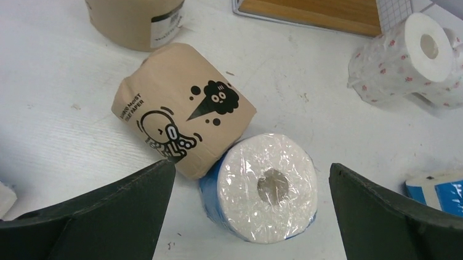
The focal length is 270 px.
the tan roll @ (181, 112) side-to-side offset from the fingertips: left 0.07 meters
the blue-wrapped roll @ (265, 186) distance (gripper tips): 0.12 meters
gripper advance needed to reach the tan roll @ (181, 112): 0.09 meters
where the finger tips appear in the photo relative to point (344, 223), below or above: above
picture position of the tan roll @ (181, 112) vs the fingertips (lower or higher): higher
